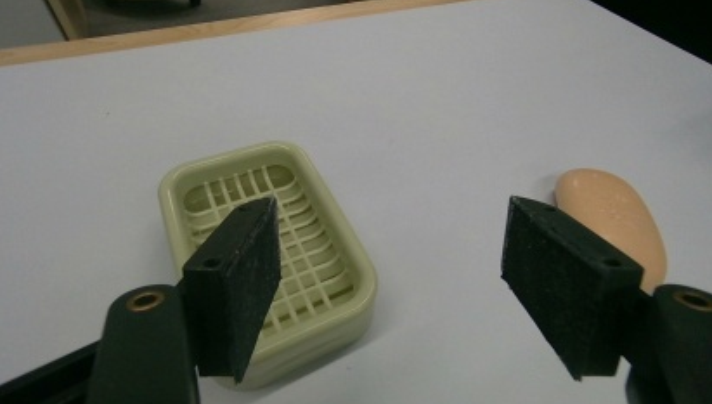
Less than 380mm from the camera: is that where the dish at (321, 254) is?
yes
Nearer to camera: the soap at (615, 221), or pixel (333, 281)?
pixel (333, 281)
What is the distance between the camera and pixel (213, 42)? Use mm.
355
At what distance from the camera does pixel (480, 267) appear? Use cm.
22.4
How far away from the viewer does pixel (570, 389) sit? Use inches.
7.3
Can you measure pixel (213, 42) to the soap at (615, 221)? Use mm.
357
